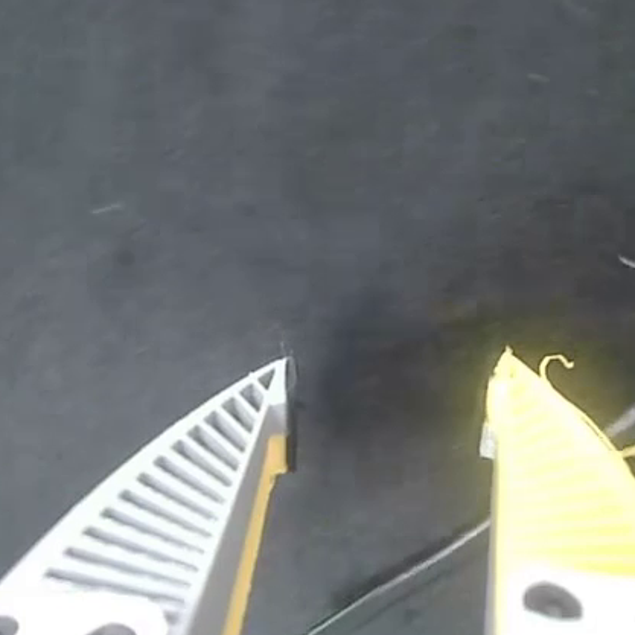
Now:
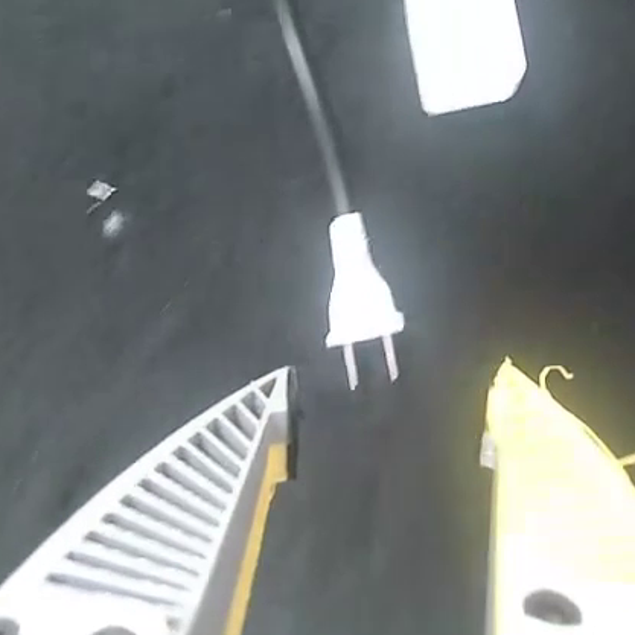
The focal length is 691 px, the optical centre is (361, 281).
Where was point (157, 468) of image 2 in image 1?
on the gripper
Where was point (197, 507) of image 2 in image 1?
on the gripper
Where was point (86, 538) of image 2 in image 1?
on the gripper
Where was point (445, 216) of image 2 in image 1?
out of view
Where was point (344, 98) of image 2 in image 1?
out of view
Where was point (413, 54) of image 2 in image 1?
out of view
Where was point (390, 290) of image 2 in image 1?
out of view
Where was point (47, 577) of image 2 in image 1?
on the gripper
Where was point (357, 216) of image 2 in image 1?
out of view
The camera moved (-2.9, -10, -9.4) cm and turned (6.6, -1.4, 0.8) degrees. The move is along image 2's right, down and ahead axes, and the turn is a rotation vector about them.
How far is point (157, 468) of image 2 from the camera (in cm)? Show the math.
Same point in image 1: it moves with the camera, so can't triangulate
Depth by eye ≈ 9.8 cm
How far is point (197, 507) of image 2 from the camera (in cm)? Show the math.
Same point in image 1: it moves with the camera, so can't triangulate
Depth by eye ≈ 9.1 cm
